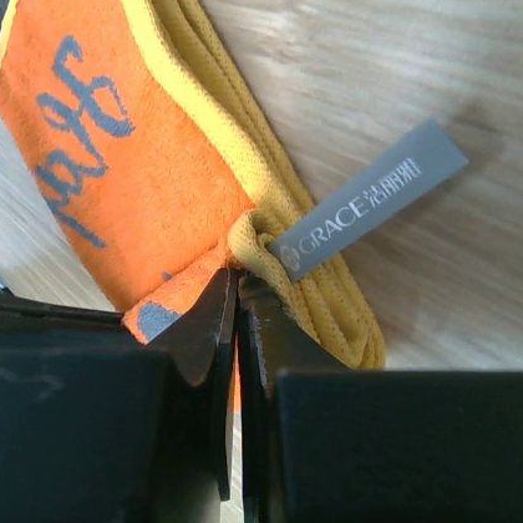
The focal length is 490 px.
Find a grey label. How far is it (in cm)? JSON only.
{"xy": [426, 156], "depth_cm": 10.1}
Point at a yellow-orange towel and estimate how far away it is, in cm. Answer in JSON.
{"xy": [168, 183], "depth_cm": 16.6}
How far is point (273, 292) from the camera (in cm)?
12.5
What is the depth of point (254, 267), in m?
0.134
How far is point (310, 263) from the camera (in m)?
0.127
